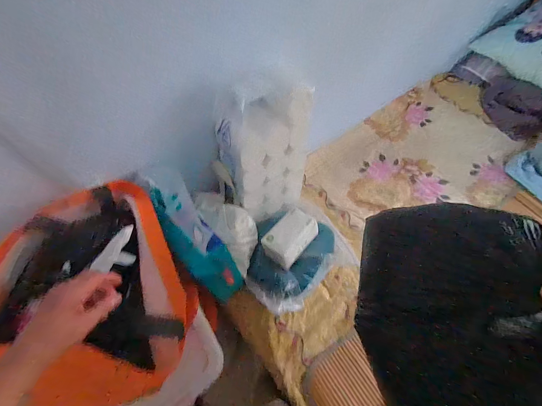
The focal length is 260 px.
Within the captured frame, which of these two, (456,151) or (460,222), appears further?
(456,151)

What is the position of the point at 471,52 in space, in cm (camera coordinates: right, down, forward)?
(102.0, -76.5, 131.0)

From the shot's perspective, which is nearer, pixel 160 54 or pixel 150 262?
pixel 150 262

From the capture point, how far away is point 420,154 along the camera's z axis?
119.7cm

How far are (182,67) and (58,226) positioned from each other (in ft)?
1.561

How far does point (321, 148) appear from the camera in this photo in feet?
3.788

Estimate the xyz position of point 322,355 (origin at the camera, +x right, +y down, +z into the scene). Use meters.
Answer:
(0.151, 0.449, 0.758)

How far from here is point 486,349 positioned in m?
0.369

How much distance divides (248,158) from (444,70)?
134.4 cm

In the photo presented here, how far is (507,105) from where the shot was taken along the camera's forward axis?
4.135 feet

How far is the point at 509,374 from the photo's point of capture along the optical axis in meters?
0.339

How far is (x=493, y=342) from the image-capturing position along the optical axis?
0.364m

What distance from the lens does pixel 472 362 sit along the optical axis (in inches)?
14.98

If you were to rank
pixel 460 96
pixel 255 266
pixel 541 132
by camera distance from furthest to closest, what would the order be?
1. pixel 460 96
2. pixel 541 132
3. pixel 255 266

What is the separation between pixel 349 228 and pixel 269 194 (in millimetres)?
358

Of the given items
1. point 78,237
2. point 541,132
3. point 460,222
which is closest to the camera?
point 460,222

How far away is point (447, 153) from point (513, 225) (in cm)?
94.7

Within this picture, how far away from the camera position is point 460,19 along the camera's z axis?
3.987 feet

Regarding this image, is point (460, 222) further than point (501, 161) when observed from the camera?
No

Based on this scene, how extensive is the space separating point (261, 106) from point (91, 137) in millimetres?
385

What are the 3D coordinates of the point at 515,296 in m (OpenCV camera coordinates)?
(0.338, 0.129, 0.356)

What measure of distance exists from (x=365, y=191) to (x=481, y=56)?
3.238 feet

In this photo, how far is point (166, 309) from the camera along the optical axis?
495 millimetres
